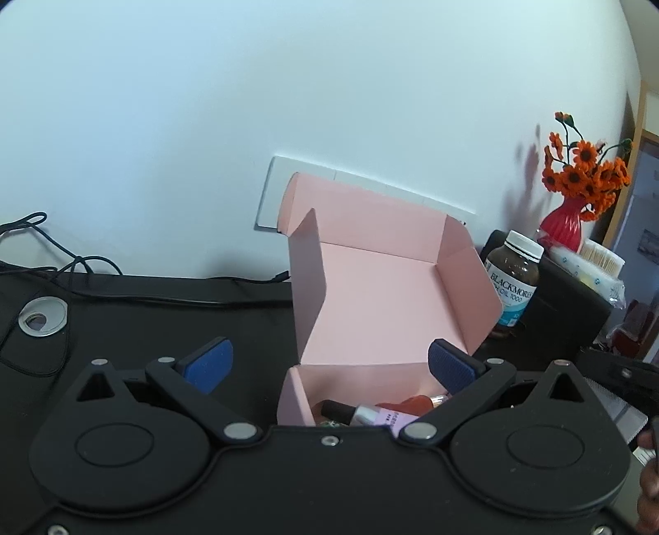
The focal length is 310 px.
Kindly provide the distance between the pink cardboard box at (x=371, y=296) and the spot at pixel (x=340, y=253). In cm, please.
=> 4.8cm
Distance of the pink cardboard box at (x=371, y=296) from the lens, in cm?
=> 25.4cm
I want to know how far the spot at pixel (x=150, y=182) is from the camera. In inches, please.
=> 11.4in
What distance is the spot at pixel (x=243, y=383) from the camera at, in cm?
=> 23.5cm
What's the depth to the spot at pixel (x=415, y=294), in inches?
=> 10.9in
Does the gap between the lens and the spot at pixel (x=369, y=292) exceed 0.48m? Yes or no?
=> no
